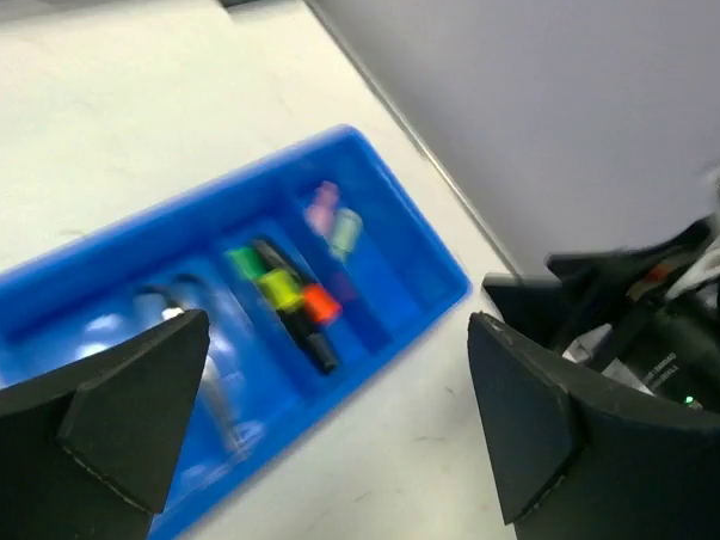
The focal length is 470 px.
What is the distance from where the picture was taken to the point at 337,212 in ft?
1.618

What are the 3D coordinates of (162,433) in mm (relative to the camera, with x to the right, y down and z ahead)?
(-50, 41, 116)

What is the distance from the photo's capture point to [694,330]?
240mm

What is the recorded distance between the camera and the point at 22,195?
38.2 centimetres

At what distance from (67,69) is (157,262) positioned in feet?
0.689

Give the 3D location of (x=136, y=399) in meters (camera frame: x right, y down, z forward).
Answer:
(-0.049, 0.029, 0.102)

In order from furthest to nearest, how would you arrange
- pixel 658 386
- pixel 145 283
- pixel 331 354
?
pixel 331 354, pixel 145 283, pixel 658 386

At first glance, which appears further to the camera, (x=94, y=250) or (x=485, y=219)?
(x=485, y=219)

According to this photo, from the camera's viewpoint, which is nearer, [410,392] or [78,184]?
[78,184]

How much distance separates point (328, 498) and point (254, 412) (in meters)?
0.097

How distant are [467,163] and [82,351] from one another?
1.609 feet

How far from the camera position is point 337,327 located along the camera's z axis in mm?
451

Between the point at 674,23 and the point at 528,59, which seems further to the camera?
the point at 528,59

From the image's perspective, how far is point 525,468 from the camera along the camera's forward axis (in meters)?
0.100

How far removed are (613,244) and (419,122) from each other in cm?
28.8

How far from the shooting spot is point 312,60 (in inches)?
21.95

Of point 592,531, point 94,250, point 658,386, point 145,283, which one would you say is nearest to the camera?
point 592,531

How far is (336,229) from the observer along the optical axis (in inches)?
18.86

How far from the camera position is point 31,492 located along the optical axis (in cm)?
7.0

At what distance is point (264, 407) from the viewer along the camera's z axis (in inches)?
15.66

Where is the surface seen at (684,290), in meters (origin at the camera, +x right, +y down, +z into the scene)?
(0.166, 0.011, 0.240)

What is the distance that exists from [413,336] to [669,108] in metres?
0.324

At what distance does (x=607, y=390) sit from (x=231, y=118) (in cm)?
47.4
